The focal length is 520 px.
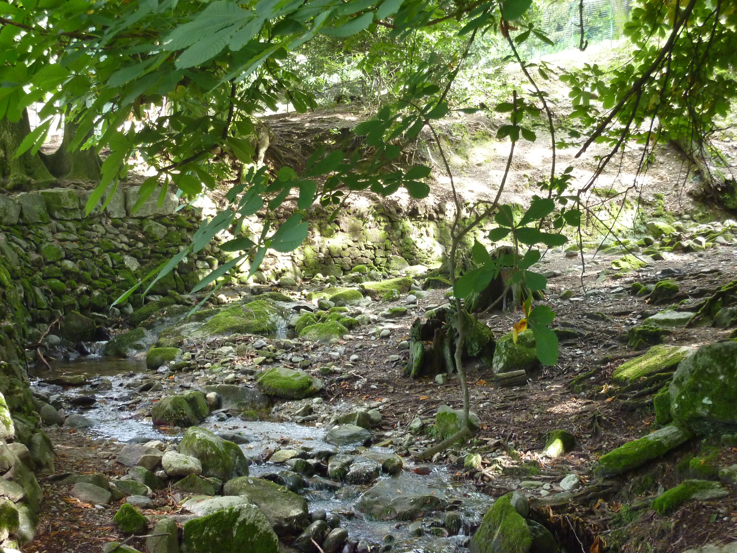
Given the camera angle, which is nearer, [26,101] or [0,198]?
[26,101]

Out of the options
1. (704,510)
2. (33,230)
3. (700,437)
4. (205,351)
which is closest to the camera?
(704,510)

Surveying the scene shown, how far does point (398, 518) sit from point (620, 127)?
507 centimetres

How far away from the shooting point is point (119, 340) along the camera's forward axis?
25.3 ft

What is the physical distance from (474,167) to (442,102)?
1377 centimetres

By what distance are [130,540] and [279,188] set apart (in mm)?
2004

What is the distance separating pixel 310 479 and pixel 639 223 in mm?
11036

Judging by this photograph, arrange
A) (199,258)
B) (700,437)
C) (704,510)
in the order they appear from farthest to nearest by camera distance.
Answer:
(199,258) → (700,437) → (704,510)

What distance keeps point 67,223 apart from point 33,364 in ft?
10.9

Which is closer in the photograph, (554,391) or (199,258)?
(554,391)

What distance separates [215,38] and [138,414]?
4964 millimetres

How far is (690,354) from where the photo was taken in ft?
9.39

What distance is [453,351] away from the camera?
17.5ft

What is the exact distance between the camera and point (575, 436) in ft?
11.2

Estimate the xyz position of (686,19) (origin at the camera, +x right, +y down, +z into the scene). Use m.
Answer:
(1.13, -0.91, 1.84)

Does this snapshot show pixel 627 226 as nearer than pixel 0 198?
No

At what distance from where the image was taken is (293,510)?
2.99m

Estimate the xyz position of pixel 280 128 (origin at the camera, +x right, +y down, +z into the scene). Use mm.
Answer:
(-2201, -3675, 12914)

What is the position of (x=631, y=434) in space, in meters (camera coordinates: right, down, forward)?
(1.60, 0.96, 3.16)

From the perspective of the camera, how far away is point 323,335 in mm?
7398

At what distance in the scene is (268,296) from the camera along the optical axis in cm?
947

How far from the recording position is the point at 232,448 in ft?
11.8

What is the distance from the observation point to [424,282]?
10273 mm
